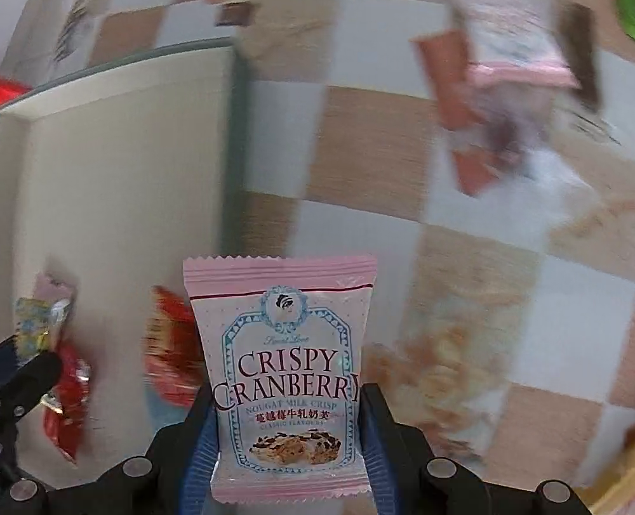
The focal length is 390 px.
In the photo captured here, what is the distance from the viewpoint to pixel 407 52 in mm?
190

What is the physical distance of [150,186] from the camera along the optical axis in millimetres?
214

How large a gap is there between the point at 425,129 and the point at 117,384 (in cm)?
23.4

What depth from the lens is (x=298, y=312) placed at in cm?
10.4

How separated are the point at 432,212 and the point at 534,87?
95mm

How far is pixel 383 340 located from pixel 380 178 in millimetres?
81

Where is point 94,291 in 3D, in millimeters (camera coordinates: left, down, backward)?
(142, 19, -220)

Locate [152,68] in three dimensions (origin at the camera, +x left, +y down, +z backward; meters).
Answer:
(0.090, -0.109, -0.189)

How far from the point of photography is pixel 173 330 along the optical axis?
7.42 inches

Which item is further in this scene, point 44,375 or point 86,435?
point 86,435

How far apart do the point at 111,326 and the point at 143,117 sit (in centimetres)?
13.2

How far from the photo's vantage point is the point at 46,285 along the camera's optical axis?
227 millimetres

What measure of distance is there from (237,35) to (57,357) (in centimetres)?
21.9

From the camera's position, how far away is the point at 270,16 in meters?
0.208

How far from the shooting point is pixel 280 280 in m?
0.103

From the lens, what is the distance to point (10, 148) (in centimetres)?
22.3

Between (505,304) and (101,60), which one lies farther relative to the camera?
(101,60)

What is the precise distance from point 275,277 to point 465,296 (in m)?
0.116

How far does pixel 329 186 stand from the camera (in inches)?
7.82

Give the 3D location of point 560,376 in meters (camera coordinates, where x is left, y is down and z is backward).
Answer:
(-0.127, 0.058, -0.169)

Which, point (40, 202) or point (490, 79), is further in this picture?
point (40, 202)
